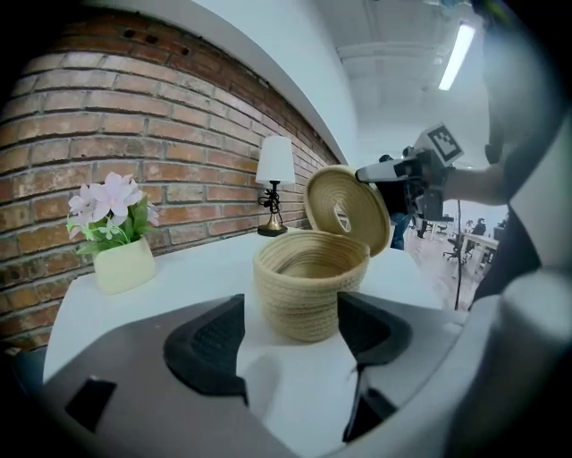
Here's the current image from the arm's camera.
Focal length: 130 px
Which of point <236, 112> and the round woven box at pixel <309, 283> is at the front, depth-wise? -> round woven box at pixel <309, 283>
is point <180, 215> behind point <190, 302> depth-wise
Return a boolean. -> true
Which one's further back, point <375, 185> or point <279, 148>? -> point <279, 148>
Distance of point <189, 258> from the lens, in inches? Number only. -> 11.8
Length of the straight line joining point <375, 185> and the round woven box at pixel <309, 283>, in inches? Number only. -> 8.2
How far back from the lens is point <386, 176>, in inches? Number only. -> 6.8
